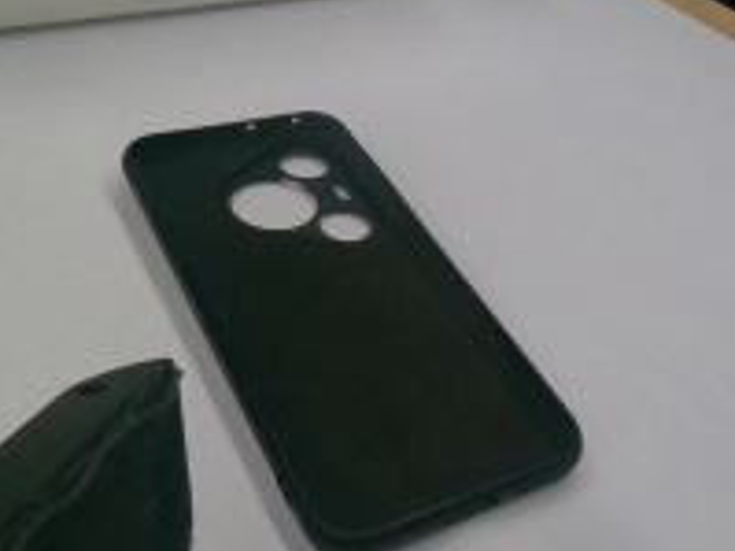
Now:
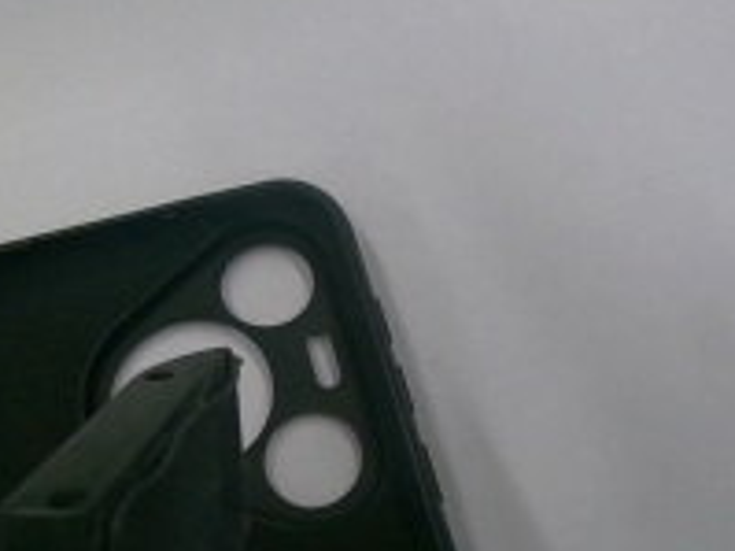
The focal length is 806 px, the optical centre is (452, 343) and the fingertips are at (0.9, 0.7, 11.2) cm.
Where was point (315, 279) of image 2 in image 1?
[332, 164]
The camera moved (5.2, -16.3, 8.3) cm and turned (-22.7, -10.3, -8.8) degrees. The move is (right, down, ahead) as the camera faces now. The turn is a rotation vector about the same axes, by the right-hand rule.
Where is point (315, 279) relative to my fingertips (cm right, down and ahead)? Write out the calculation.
Same point in image 1: (332, 164)
Lens distortion: small
Corrected for the turn = (332, 164) rotated by (22.7, 10.3, 8.8) degrees = (532, -231)
Shift in y = -231 - 279 = -510 px
Pixels from centre = -231 - 343 = -574 px
Depth = (focal length * move down - pixels from centre * move ahead) / shift = (806 * (-16.3) - (-574) * 8.3) / (-510) = (-13137.8 - (-4764.2)) / (-510) = -8373.6 / (-510) = 16.4 cm
Right of the camera = (x - centre x) * depth / focal length = (315 - 452) * 16.4 / 806 = -2.8 cm
Down from the camera = (y - centre y) * depth / focal length = (279 - 343) * 16.4 / 806 = -1.3 cm
From the fingertips = (right, down, depth) - fingertips = (-2.8, -1.3, 16.4) - (0.9, 0.7, 11.2) = (-3.7, -2.0, 5.2) cm
Between the fingers? no
